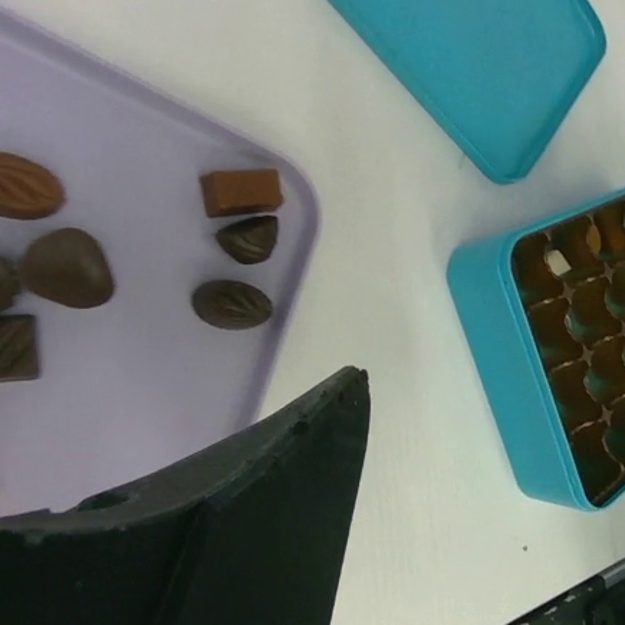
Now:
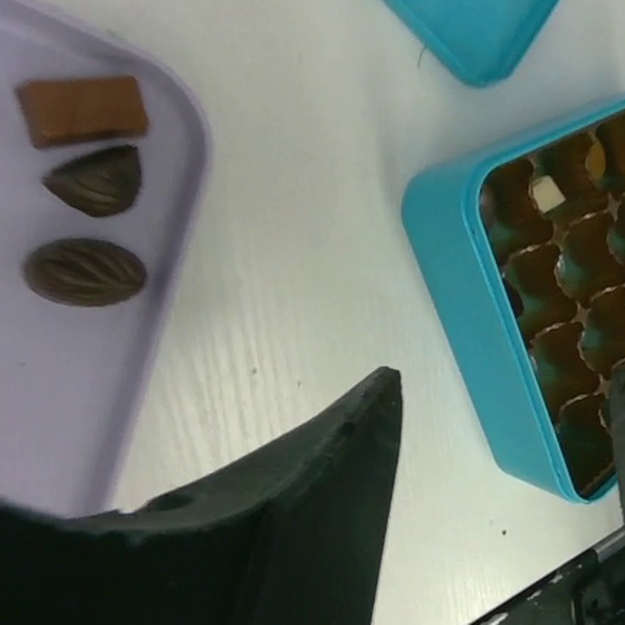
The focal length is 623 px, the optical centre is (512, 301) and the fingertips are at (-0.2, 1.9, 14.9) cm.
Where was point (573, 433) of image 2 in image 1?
[581, 456]
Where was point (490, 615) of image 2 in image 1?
[513, 624]
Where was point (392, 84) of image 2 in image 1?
[442, 180]
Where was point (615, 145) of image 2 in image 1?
[608, 229]
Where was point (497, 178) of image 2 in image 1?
[521, 248]
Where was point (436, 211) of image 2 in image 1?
[475, 269]
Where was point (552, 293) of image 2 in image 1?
[561, 341]
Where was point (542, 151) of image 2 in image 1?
[554, 228]
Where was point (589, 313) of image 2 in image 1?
[593, 356]
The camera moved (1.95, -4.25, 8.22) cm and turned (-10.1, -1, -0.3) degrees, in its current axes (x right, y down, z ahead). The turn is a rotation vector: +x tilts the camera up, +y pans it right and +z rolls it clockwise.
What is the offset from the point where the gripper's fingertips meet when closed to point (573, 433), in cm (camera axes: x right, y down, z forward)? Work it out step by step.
Match in image 1: (581, 456)
Lens distortion: small
Without the rotation = (581, 456) rotated by (10.1, 1, 0.3) degrees = (589, 344)
Parallax in y = 344 - 433 = -89 px
Pixels from centre = 344 - 301 = 43 px
Depth = (focal length * move down - pixels from centre * move ahead) / parallax = (623 * (-4.25) - 43 * 8.22) / (-89) = (-2647.75 - 353.46) / (-89) = -3001.21 / (-89) = 33.7 cm
Right of the camera = (x - centre x) * depth / focal length = (573 - 512) * 33.7 / 623 = 3.3 cm
Down from the camera = (y - centre y) * depth / focal length = (433 - 301) * 33.7 / 623 = 7.1 cm
Offset = (right, down, depth) - fingertips = (3.3, 7.1, 33.7) - (-0.2, 1.9, 14.9) = (3.5, 5.2, 18.8) cm
Between the fingers? no
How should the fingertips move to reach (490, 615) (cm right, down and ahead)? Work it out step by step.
Match in image 1: (513, 624)
Lens distortion: small
Without the rotation = (513, 624) rotated by (10.1, 1, 0.3) degrees = (522, 495)
Parallax in y = 495 - 615 = -120 px
Pixels from centre = 495 - 301 = 194 px
Depth = (focal length * move down - pixels from centre * move ahead) / parallax = (623 * (-4.25) - 194 * 8.22) / (-120) = (-2647.75 - 1594.68) / (-120) = -4242.43 / (-120) = 35.4 cm
Right of the camera ~ -1.2 cm
Down from the camera ~ 18.1 cm
Offset = (right, down, depth) - fingertips = (-1.2, 18.1, 35.4) - (-0.2, 1.9, 14.9) = (-1.0, 16.2, 20.5) cm
Between the fingers? no
